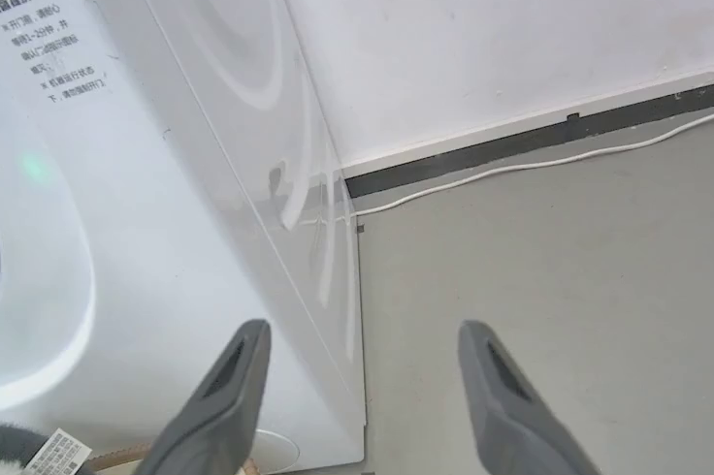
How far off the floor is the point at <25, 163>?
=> 41.9 centimeters.
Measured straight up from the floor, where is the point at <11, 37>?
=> 47.9 centimeters.
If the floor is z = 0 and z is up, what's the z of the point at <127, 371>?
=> 25.1 centimeters.
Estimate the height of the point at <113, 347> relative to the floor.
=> 28.1 centimeters.
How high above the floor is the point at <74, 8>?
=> 48.0 centimeters.
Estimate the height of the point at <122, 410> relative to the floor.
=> 20.1 centimeters.
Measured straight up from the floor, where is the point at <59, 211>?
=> 38.6 centimeters.
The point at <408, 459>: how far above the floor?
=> 0.0 centimeters.
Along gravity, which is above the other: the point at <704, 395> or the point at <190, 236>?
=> The point at <190, 236>.
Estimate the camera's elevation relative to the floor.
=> 50.6 centimeters.
